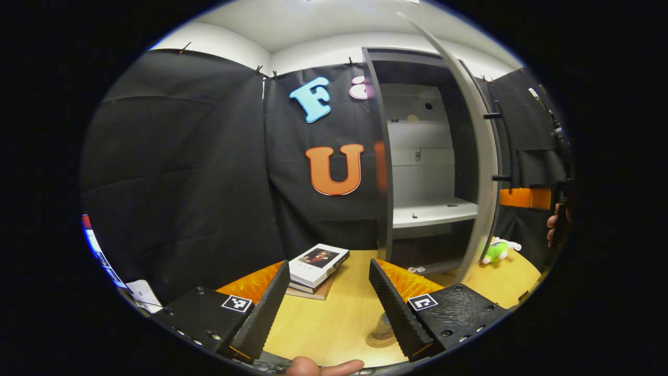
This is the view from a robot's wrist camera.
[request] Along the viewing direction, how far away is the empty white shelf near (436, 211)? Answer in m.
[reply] 0.438 metres
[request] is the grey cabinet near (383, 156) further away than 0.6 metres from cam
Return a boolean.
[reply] false
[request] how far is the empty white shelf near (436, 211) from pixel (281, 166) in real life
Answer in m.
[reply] 0.781 metres
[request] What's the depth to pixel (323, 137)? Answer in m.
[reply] 0.859 metres
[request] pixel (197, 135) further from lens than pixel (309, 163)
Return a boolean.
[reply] false
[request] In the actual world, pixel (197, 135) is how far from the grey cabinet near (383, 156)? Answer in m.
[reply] 0.776 metres
